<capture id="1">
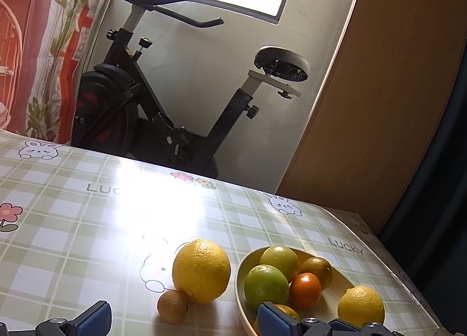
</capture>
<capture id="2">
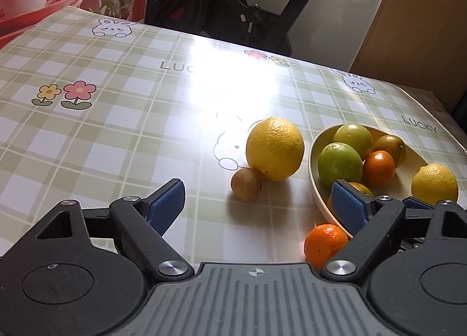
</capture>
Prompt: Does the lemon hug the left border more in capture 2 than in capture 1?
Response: No

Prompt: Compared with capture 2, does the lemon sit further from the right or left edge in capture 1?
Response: Right

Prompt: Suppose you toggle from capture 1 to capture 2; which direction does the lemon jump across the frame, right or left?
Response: Right

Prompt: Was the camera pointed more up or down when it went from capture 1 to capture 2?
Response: Down

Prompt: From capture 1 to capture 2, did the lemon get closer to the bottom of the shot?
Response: No

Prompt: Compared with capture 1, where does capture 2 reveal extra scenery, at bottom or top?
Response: Bottom

